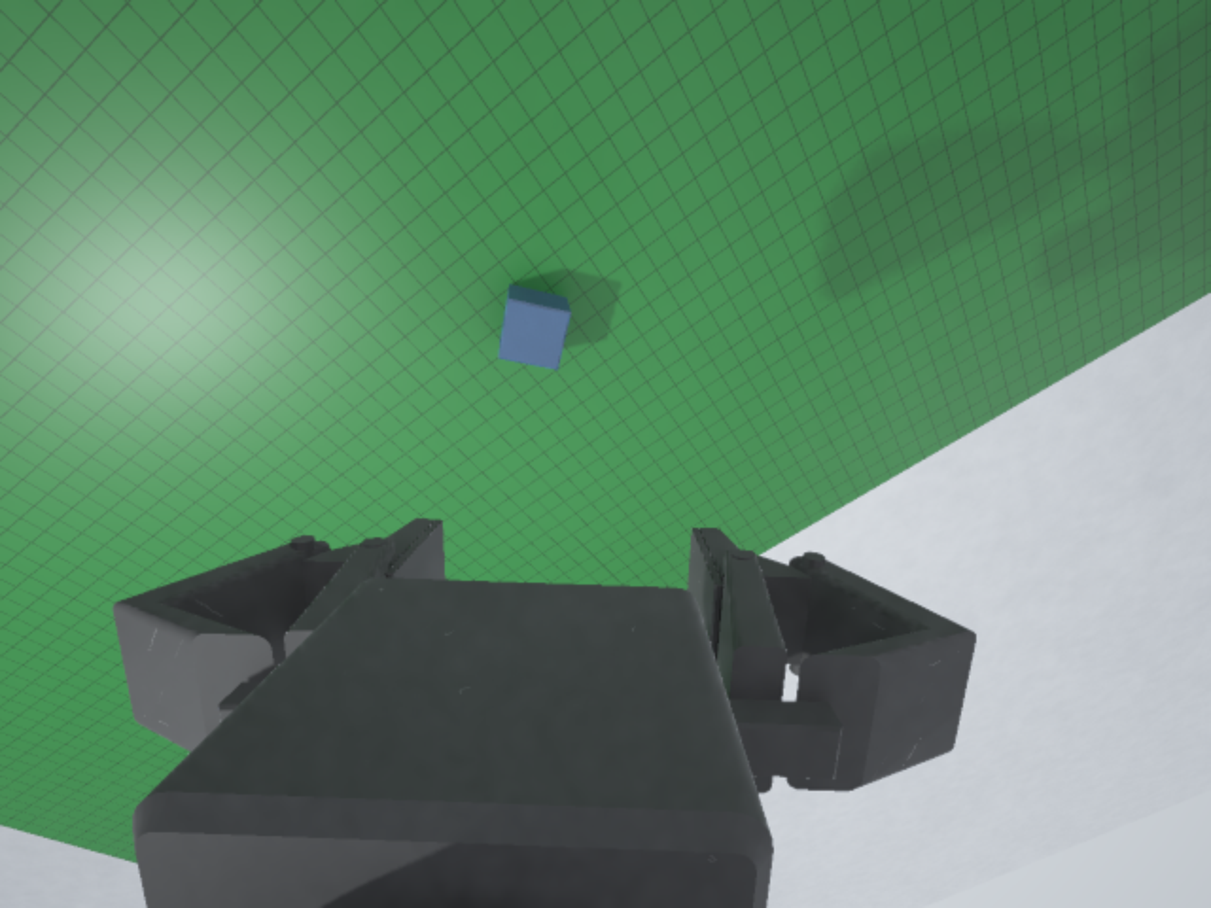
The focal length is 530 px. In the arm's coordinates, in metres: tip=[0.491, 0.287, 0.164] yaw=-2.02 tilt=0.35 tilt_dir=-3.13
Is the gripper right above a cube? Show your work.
Cube: pixel (534, 328)
Where the gripper would land: (542, 352)
Gap right in the image: about -0.004 m
Gap up in the image: about 0.022 m
Image right, in the arm's axes = (cos(yaw), sin(yaw)) = (cos(-2.02), sin(-2.02)) = (-0.434, -0.901)
Image up, in the arm's axes = (-sin(yaw), cos(yaw)) = (0.901, -0.434)
Move = gap right * image right + gap up * image up = -0.004 * (-0.434, -0.901) + 0.022 * (0.901, -0.434) = (0.022, -0.006) m
Target = tip + move = (0.491, 0.287) + (0.022, -0.006) = (0.513, 0.281) m
Length of the move = sqrt(0.022^2 + (-0.006)^2) = 0.023 m
Lined up (within 0.02 m)? 0.023 >= 0.02, so no
